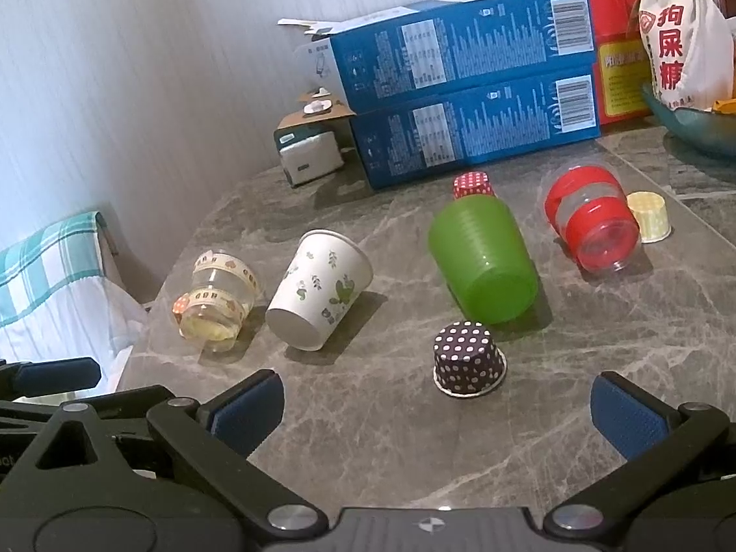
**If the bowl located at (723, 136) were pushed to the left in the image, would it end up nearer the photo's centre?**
Yes.

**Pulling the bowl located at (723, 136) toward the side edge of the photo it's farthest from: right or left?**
Left.

